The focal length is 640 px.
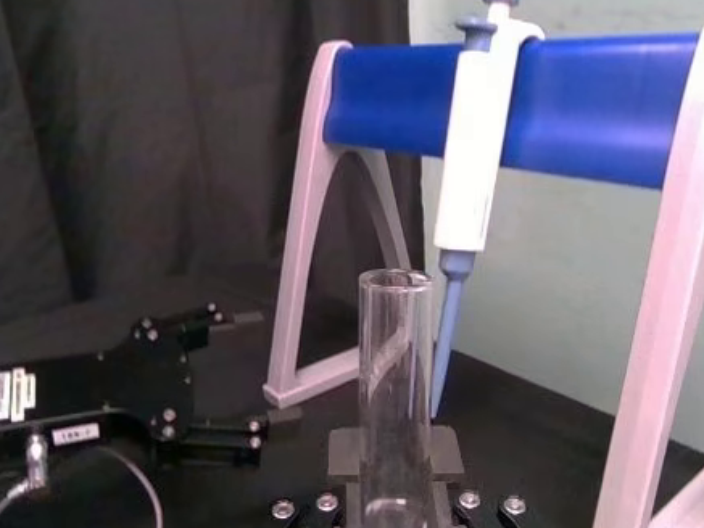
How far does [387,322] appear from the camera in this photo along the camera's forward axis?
13.9 centimetres

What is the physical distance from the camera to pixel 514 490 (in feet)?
1.350

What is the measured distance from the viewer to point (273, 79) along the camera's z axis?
0.803 metres

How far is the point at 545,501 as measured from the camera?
1.311 ft

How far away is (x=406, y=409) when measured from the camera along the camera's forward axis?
142 millimetres

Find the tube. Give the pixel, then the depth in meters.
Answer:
(395, 395), 0.142 meters

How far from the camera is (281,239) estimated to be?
0.876m

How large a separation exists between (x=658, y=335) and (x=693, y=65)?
0.115m

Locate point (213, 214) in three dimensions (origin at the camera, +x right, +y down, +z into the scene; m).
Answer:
(-0.180, -0.064, 0.824)

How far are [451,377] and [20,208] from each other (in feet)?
1.608

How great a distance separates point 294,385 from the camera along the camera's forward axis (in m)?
0.518

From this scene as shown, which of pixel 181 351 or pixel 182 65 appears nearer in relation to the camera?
pixel 181 351

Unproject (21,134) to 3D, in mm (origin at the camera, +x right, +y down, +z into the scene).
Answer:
(-348, -137, 657)

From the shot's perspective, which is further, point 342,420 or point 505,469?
point 342,420

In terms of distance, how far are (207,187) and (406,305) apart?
705 mm

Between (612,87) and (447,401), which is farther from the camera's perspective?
(447,401)

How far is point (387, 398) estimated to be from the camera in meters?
0.142

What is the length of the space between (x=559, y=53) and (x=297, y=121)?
1.814ft
